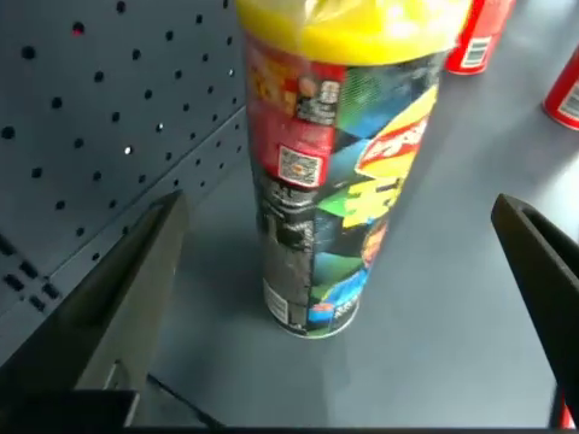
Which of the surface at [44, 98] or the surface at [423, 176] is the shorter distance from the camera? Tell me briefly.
It's the surface at [44, 98].
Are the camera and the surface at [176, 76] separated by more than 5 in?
yes
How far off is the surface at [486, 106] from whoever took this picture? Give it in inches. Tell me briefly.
16 in, roughly.
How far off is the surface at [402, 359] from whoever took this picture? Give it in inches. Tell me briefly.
Roughly 10 in from the viewpoint.
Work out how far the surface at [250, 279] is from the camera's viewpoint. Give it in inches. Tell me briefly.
Depth: 12 in.
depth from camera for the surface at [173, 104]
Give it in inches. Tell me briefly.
Maybe 11 in.
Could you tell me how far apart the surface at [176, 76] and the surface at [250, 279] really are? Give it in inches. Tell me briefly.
Best guess: 6 in.
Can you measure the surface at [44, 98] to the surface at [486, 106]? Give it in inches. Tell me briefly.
It's about 16 in.
